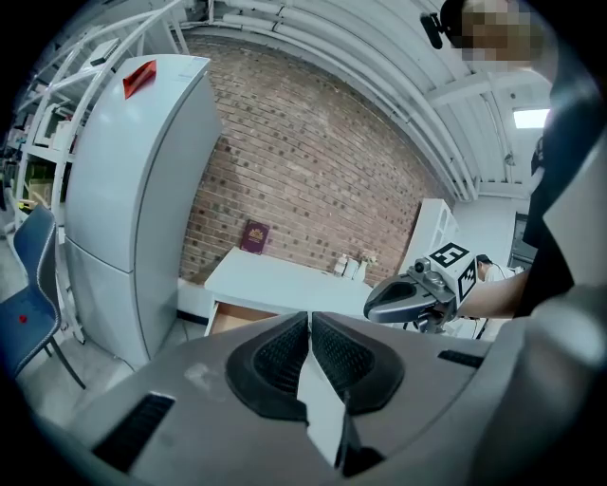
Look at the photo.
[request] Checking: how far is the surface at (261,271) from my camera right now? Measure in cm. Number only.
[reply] 76.1
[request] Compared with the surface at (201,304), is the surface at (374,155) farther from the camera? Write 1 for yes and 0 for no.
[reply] 1
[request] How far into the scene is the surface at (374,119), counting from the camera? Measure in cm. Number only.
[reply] 110.3
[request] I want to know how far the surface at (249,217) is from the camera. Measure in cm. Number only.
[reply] 97.5
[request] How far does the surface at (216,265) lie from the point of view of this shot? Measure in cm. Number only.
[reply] 96.2
